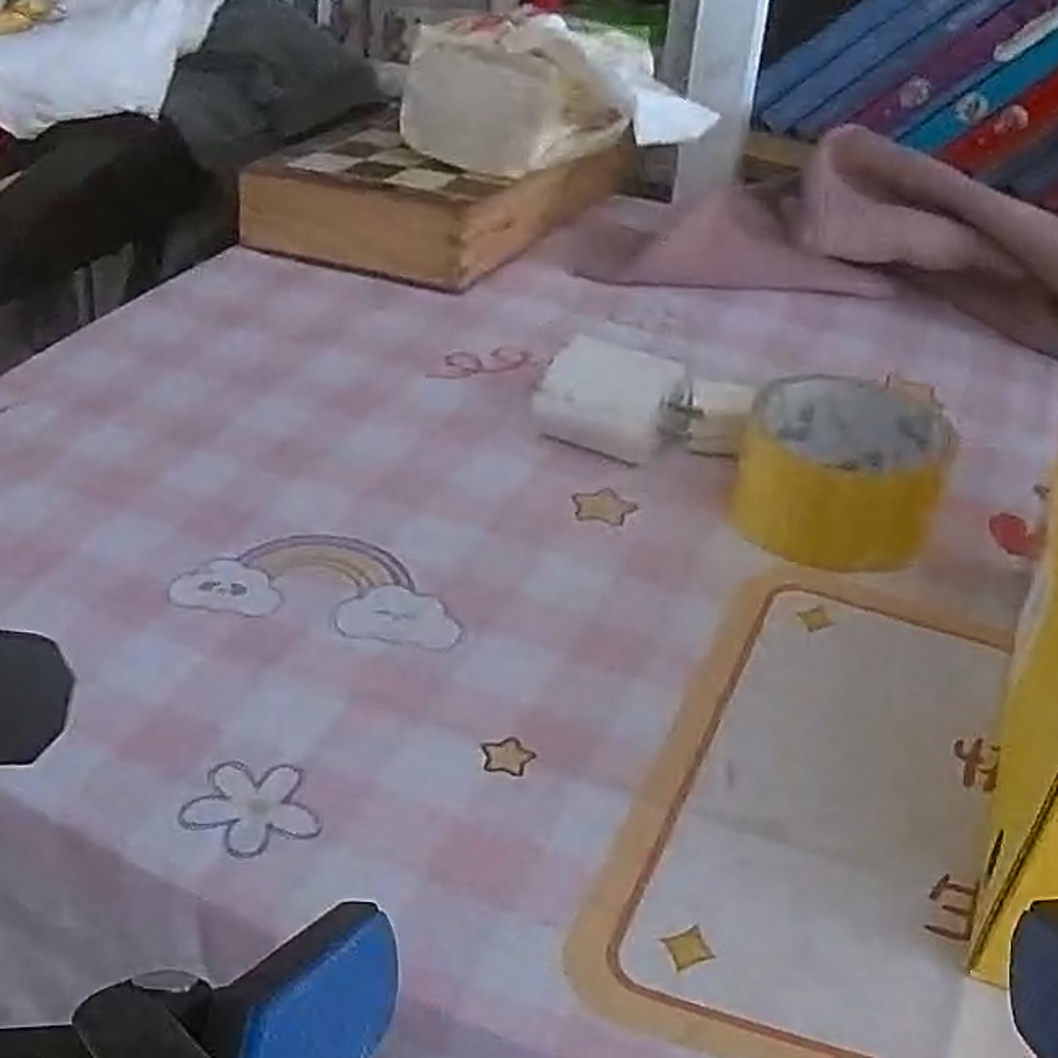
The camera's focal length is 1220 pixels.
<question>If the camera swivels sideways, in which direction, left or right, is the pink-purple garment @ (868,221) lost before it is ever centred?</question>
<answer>Left.</answer>
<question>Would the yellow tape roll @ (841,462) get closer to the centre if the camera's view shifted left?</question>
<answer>No.</answer>
